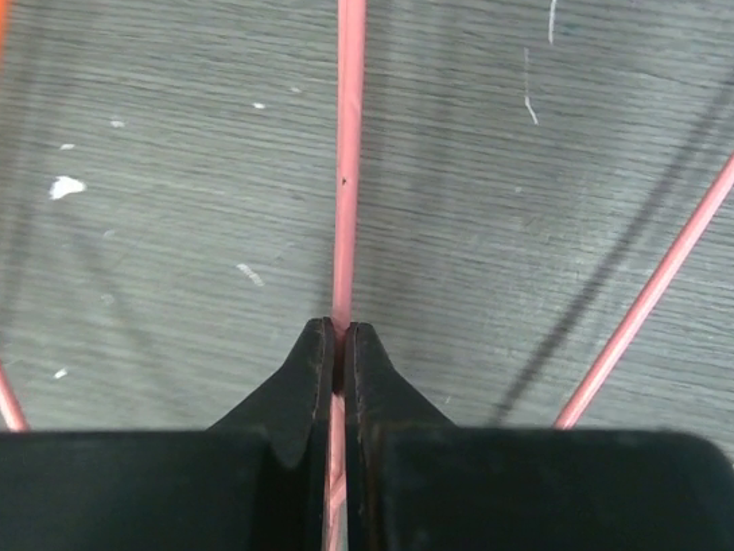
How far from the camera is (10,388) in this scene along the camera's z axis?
0.195m

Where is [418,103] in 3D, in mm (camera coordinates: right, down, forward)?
(14, -49, 164)

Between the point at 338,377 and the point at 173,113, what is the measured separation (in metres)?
0.103

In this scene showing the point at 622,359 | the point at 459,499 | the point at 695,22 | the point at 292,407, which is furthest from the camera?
the point at 622,359

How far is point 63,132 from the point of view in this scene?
0.175 metres

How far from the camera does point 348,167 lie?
16.7 centimetres

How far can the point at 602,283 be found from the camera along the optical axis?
170mm

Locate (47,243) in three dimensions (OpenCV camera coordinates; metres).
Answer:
(-0.103, -0.010, 0.184)

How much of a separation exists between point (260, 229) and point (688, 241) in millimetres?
123

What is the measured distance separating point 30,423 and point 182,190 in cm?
10.1

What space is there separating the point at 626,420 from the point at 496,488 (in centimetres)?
16.5

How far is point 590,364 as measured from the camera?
0.576 ft

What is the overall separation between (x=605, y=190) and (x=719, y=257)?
37 mm

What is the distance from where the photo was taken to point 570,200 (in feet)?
0.544

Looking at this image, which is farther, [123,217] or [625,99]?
[123,217]

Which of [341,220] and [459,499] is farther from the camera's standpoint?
[341,220]

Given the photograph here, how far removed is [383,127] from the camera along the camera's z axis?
0.546ft

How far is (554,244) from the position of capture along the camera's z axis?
169 mm

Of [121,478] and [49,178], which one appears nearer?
[121,478]

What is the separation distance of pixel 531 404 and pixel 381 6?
0.409ft

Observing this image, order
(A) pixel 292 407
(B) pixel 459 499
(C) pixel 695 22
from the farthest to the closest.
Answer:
1. (C) pixel 695 22
2. (A) pixel 292 407
3. (B) pixel 459 499

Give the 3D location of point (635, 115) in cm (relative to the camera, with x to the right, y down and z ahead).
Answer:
(7.3, -4.4, 16.0)

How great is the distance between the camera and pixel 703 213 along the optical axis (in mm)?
163
